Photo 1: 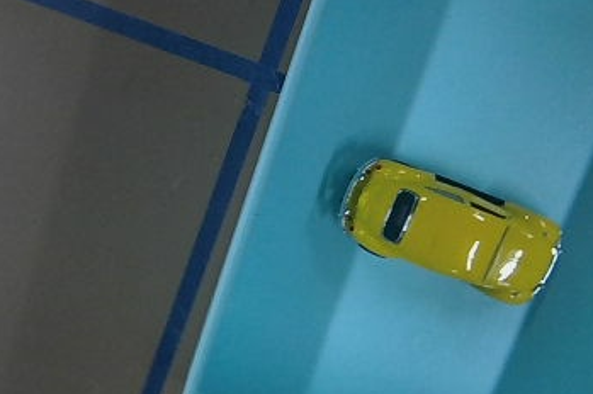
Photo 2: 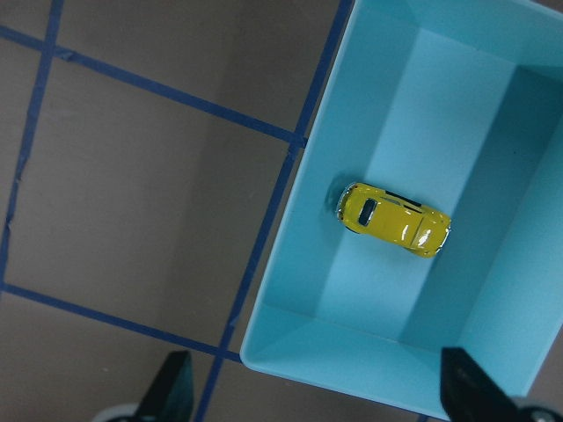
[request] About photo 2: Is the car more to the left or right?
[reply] right
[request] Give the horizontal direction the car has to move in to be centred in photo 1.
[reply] left
